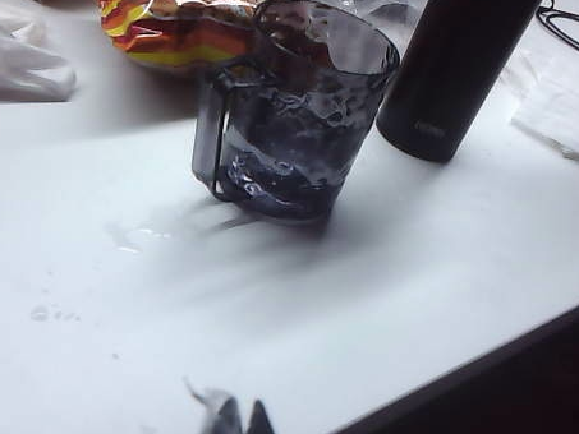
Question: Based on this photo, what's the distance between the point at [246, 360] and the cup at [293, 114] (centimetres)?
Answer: 11.3 cm.

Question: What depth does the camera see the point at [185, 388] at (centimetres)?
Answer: 23.2 cm.

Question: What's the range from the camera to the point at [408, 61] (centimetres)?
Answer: 39.3 cm.

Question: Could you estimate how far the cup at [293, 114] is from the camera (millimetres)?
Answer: 271 mm.

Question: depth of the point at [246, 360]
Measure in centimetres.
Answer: 24.9 cm.

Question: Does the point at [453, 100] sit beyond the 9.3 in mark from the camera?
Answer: Yep.

